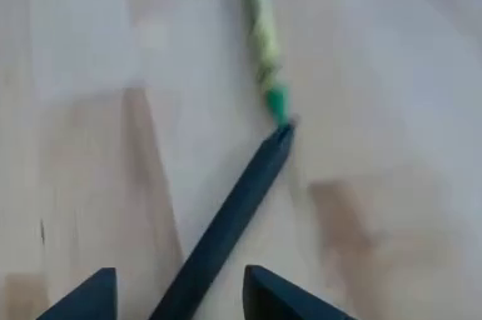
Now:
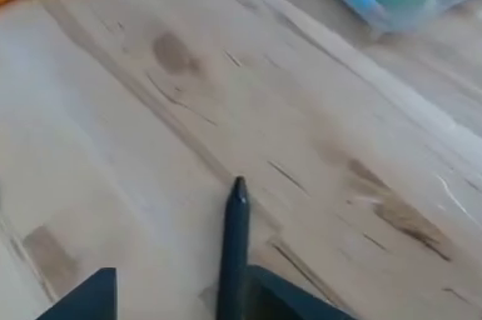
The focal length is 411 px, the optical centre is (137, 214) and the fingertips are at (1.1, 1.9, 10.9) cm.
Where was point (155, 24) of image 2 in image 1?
out of view
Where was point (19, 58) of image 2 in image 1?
out of view
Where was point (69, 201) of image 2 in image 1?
[382, 165]
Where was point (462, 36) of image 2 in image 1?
out of view
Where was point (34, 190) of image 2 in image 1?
[337, 135]
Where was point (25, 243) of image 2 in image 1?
[311, 190]
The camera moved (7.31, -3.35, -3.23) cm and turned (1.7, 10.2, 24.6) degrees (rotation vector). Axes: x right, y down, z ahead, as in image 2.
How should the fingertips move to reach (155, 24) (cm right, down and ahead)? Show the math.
In image 1: out of view, so can't triangulate
Depth by eye ≈ 21.5 cm
Right of the camera = (x − centre x) × depth ÷ focal length = (155 − 137) × 21.5 ÷ 411 = 0.9 cm
Down from the camera = (y − centre y) × depth ÷ focal length = (24 − 214) × 21.5 ÷ 411 = -9.9 cm
From the fingertips = (right, down, depth) − fingertips = (0.9, -9.9, 21.5) − (1.1, 1.9, 10.9) = (-0.2, -11.8, 10.6) cm
Between the fingers? no
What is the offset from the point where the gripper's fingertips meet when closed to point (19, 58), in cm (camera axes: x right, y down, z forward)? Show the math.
In image 1: out of view, so can't triangulate
Depth by eye ≈ 21.7 cm
Right of the camera = (x − centre x) × depth ÷ focal length = (19 − 137) × 21.7 ÷ 411 = -6.2 cm
Down from the camera = (y − centre y) × depth ÷ focal length = (58 − 214) × 21.7 ÷ 411 = -8.2 cm
From the fingertips = (right, down, depth) − fingertips = (-6.2, -8.2, 21.7) − (1.1, 1.9, 10.9) = (-7.3, -10.1, 10.8) cm
Between the fingers? no
